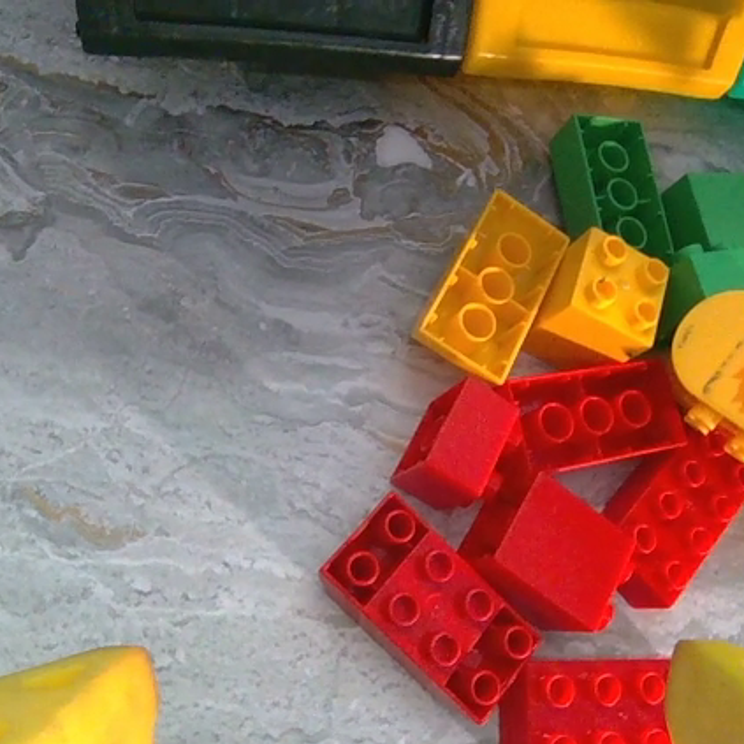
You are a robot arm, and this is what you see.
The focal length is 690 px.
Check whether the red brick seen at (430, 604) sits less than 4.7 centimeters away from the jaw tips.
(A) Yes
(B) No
(B)

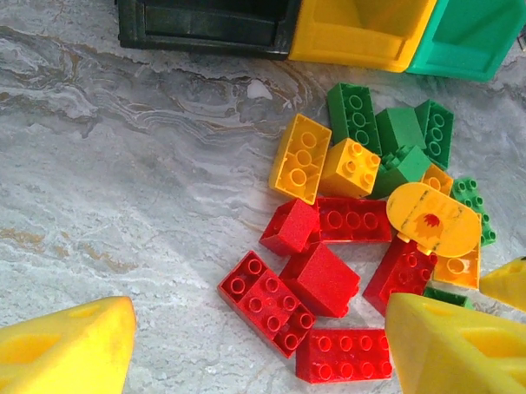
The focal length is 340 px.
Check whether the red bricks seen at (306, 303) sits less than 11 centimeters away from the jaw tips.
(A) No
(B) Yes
(A)

